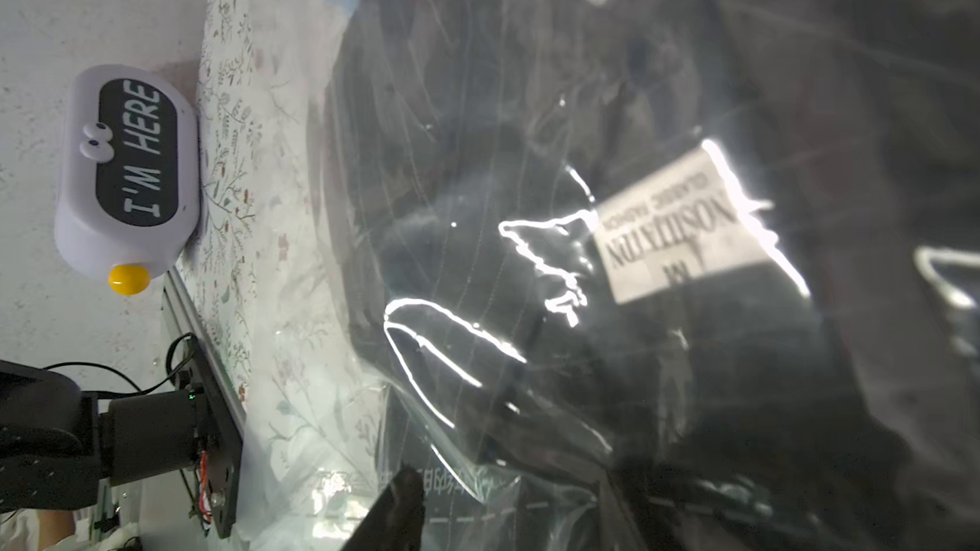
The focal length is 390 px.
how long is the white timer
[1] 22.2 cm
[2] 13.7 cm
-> 1
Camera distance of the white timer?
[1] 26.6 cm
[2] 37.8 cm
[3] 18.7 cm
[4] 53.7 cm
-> 2
